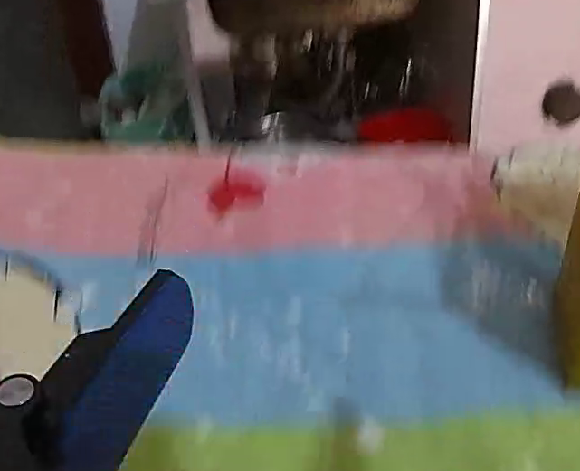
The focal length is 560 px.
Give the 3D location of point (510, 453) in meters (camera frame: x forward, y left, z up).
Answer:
(0.228, -0.093, -0.104)

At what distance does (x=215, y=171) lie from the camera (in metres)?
0.405

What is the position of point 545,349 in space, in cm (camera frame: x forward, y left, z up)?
(26.7, -12.8, -6.4)

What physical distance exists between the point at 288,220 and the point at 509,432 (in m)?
0.188

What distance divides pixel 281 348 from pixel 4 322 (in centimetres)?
17.5

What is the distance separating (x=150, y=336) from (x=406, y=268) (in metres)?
0.232

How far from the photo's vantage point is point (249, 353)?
0.949 feet

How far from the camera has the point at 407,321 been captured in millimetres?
292

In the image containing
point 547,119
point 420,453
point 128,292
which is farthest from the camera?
point 547,119

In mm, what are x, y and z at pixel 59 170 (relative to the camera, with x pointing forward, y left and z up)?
(424, 188, 43)

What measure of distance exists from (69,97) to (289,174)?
1.355 meters

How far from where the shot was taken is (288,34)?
1.030 metres

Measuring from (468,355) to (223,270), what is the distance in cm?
14.7

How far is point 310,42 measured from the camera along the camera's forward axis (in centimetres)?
140.3

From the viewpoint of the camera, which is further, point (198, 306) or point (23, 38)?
point (23, 38)

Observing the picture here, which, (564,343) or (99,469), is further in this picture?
(564,343)

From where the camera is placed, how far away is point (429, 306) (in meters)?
0.297

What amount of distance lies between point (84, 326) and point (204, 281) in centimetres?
7.8

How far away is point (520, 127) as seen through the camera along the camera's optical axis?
4.195 feet

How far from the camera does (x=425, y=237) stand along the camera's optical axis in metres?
0.332

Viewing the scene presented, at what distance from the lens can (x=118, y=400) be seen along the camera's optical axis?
0.298 feet

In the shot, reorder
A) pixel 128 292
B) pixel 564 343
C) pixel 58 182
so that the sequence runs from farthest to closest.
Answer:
pixel 58 182 → pixel 128 292 → pixel 564 343

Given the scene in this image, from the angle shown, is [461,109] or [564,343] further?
[461,109]
